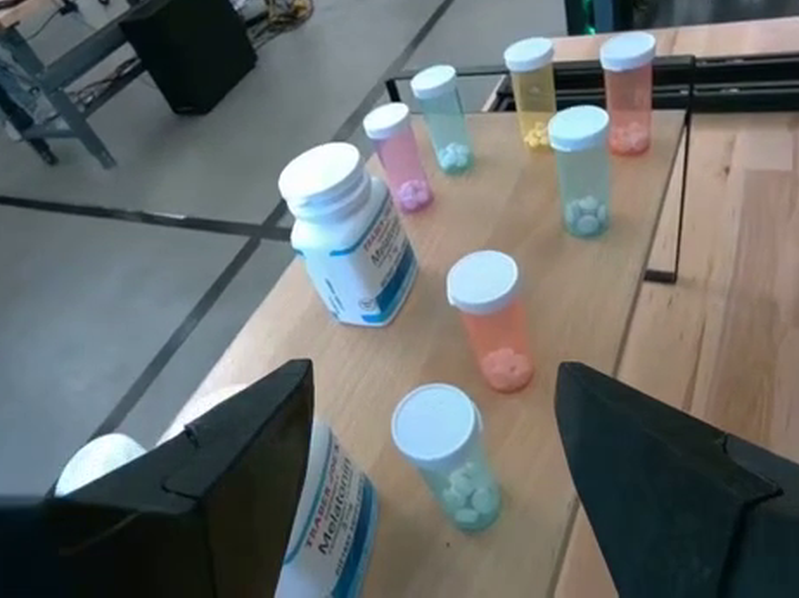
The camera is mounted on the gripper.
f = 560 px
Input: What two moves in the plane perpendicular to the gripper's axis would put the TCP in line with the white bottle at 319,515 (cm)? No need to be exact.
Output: The gripper should go 3cm left and 7cm down.
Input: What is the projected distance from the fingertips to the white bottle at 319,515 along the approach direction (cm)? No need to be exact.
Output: 4cm forward.
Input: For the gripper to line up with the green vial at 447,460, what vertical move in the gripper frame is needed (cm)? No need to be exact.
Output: Move 5cm down.
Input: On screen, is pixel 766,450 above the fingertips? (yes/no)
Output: No.
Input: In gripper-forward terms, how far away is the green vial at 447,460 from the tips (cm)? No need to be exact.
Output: 4cm or so.
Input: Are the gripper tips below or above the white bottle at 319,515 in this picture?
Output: The gripper tips appear above the white bottle at 319,515 in the picture.
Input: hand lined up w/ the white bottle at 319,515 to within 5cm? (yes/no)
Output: No.
